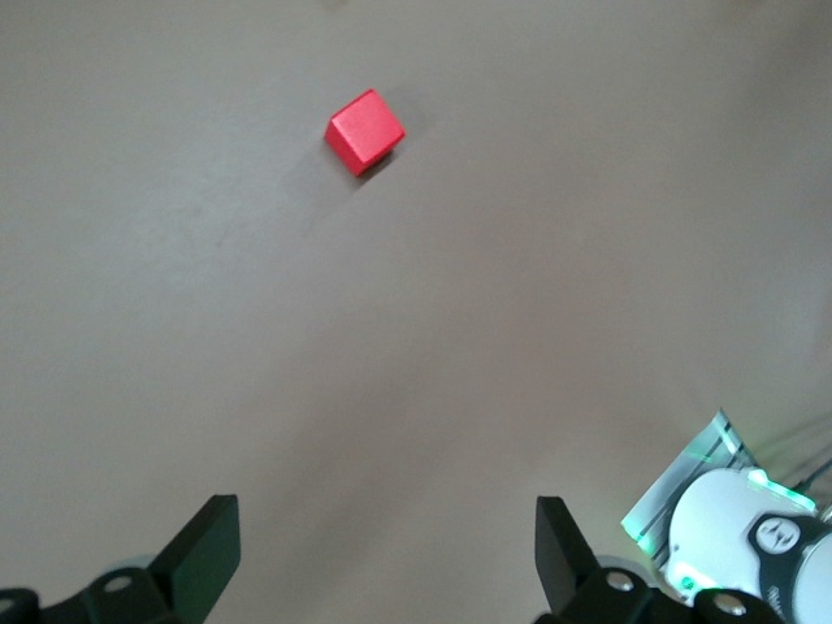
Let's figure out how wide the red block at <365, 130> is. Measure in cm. I'd put it at 6 cm.
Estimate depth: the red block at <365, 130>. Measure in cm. I'd estimate 43 cm.
